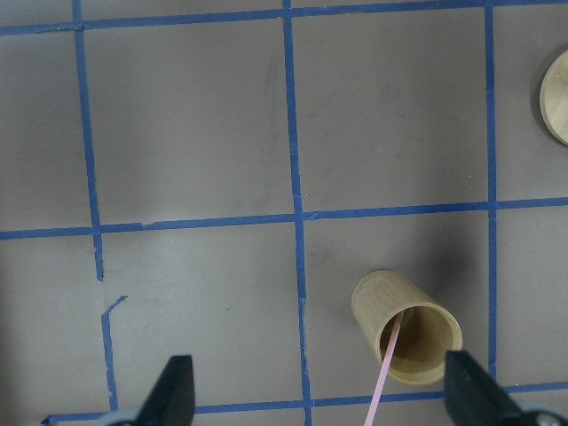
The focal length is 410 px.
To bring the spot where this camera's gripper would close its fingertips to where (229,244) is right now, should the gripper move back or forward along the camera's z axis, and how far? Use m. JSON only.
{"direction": "forward", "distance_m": 0.342}

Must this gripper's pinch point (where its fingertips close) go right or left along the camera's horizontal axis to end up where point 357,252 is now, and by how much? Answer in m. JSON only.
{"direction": "right", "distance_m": 0.076}

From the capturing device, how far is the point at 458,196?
500 millimetres

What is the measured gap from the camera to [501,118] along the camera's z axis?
49.1 centimetres

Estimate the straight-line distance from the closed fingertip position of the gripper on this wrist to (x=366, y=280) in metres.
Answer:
0.347

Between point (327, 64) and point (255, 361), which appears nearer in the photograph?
point (327, 64)

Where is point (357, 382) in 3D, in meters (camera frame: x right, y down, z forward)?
(0.090, 0.215, 0.523)

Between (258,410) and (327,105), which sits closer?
(327,105)

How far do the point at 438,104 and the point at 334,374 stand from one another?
355 mm

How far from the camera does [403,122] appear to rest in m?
0.490

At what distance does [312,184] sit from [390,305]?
0.172 meters

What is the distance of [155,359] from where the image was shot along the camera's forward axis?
0.516m

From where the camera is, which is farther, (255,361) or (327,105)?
(255,361)

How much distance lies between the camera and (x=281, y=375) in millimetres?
520

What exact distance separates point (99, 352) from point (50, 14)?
408 mm

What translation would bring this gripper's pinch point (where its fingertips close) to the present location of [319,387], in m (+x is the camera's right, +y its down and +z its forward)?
(0.031, 0.163, 0.363)

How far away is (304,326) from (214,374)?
129mm

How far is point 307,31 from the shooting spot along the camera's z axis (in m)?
0.478

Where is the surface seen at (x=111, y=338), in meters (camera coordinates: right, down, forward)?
(-0.217, 0.156, 0.513)

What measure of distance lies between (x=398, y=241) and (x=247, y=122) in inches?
9.17

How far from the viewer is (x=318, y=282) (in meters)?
0.509

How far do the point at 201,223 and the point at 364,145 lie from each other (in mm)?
217

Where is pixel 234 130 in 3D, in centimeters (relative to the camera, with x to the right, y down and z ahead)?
(-6.0, -9.7, 48.9)

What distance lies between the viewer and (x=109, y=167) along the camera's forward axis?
19.36 inches

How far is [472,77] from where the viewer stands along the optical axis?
19.11 inches
